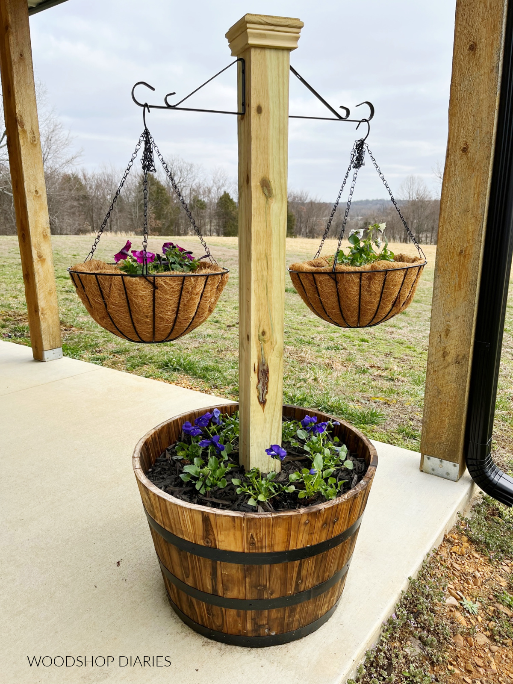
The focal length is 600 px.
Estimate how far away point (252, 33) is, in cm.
114.2
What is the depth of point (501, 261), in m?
1.646
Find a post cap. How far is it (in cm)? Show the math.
Pixel: (264, 33)
Endpoints: (226, 36), (302, 28)
Size in the image = √((302 - 226)² + (36 - 28)²) = 76 px
Actual size ≈ 14.7 cm
Depth = focal length · actual size / size in the image = 600 · 14.7 / 76 = 116.1 cm
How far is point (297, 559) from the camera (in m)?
1.150
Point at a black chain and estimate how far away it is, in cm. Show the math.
Pixel: (147, 170)
Endpoints: (143, 131), (147, 270)
Size in the image = √((147 - 143)² + (270 - 131)²) = 139 px
Actual size ≈ 34.1 cm
Depth = focal length · actual size / size in the image = 600 · 34.1 / 139 = 147.2 cm
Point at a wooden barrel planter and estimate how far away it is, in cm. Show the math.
Pixel: (252, 550)
Endpoints: (151, 529), (346, 568)
Size in the image = √((346 - 151)² + (568 - 529)²) = 199 px
Actual size ≈ 39.5 cm
Depth = focal length · actual size / size in the image = 600 · 39.5 / 199 = 119.1 cm
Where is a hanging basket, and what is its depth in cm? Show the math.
Pixel: (148, 288)
Endpoints: (143, 130), (152, 343)
Size in the image = √((152 - 143)² + (343 - 130)²) = 213 px
Actual size ≈ 51.6 cm
Depth = focal length · actual size / size in the image = 600 · 51.6 / 213 = 145.4 cm
